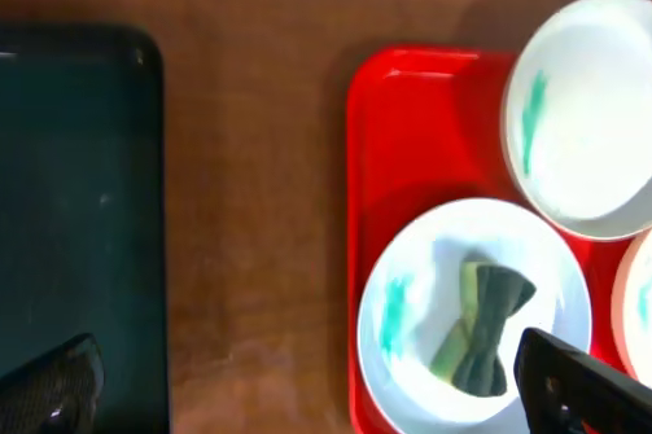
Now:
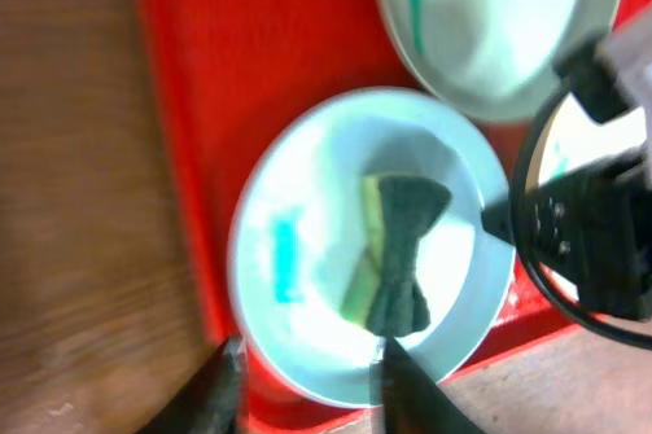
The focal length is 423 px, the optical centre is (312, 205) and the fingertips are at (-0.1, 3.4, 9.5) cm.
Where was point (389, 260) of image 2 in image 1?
[478, 332]
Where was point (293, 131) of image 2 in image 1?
[420, 220]
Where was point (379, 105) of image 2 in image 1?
[485, 212]
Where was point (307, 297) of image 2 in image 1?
[405, 349]
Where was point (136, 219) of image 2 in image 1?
[305, 263]
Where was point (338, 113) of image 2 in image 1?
[455, 212]
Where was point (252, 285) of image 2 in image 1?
[367, 329]
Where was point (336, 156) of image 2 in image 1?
[445, 243]
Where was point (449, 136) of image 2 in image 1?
[539, 243]
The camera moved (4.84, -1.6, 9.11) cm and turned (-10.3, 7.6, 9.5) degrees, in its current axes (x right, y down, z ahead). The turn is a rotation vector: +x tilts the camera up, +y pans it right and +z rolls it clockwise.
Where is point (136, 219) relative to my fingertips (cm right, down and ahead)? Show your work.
In image 1: (305, 263)
Lens distortion: small
With the camera's turn undone = (305, 263) rotated by (10.3, -7.6, -9.5) degrees = (252, 192)
Parallax in x = 252 - 136 = 116 px
Pixels from centre = 252 - 312 = -60 px
Depth = (focal length · move right - pixels from centre · move ahead) / parallax = (423 · 4.84 - (-60) · 9.11) / 116 = (2047.32 - (-546.6)) / 116 = 2593.92 / 116 = 22.4 cm
Right of the camera = (x - centre x) · depth / focal length = (136 - 312) · 22.4 / 423 = -9.3 cm
Down from the camera = (y - centre y) · depth / focal length = (219 - 205) · 22.4 / 423 = 0.7 cm
Offset = (right, down, depth) - fingertips = (-9.3, 0.7, 22.4) - (-0.1, 3.4, 9.5) = (-9.2, -2.7, 12.9) cm
Between the fingers? no
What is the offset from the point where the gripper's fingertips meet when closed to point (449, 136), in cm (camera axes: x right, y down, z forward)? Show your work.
In image 1: (539, 243)
Lens distortion: small, but the parallax is too slight for a reliable depth
Depth ≈ 27.4 cm
Right of the camera = (x - centre x) · depth / focal length = (449 - 312) · 27.4 / 423 = 8.9 cm
Down from the camera = (y - centre y) · depth / focal length = (136 - 205) · 27.4 / 423 = -4.5 cm
Offset = (right, down, depth) - fingertips = (8.9, -4.5, 27.4) - (-0.1, 3.4, 9.5) = (9.0, -7.9, 17.9) cm
Between the fingers? no
